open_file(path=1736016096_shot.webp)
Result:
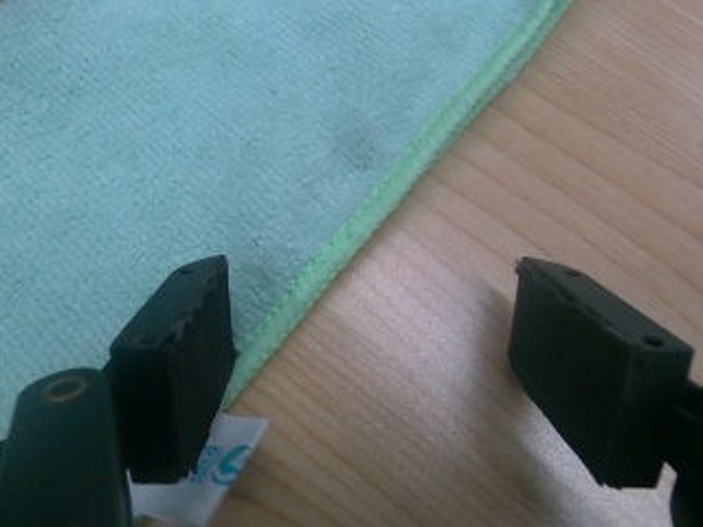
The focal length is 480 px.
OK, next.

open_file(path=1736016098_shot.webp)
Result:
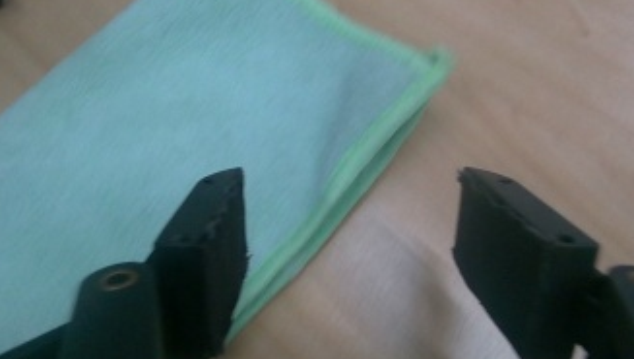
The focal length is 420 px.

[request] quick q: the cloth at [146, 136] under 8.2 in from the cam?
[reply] Yes
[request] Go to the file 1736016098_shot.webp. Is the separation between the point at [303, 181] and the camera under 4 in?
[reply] No
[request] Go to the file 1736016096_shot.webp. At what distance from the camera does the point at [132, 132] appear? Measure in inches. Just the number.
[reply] 4
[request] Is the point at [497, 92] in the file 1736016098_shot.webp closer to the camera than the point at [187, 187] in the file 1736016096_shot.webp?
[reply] No
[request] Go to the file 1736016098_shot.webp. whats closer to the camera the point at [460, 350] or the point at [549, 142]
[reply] point at [460, 350]
